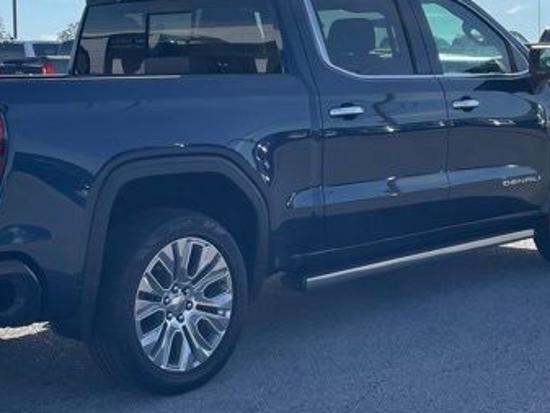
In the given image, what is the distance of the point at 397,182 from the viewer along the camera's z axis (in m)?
6.35

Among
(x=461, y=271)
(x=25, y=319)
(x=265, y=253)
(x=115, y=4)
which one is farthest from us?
(x=461, y=271)

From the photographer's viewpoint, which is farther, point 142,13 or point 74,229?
point 142,13

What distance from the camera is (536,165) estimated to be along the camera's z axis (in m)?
7.43

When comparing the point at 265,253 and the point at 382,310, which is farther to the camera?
the point at 382,310

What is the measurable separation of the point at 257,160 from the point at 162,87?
26.1 inches

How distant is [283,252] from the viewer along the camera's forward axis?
5791 mm

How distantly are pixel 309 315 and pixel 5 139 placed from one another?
2758 millimetres

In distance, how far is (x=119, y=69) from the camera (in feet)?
22.1

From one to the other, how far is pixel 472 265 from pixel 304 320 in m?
1.99

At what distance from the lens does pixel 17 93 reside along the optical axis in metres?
4.52

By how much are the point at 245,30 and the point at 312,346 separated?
67.1 inches

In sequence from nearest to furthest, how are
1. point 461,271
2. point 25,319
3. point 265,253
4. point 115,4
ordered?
point 25,319 → point 265,253 → point 115,4 → point 461,271

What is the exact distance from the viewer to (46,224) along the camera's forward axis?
4.65 m

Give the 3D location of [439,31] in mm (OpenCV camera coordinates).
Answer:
(964, -1025, 6841)

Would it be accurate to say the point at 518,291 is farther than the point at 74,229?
Yes

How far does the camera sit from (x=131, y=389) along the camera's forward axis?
520cm

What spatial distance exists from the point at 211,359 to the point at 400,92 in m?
1.93

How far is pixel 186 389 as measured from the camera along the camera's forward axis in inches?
206

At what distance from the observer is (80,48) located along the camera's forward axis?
274 inches

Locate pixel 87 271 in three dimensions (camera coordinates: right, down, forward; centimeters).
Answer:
(-79, 28, 482)

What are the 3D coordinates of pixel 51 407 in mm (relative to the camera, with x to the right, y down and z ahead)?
(-992, 892, 5075)

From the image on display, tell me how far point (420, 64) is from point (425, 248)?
3.44ft
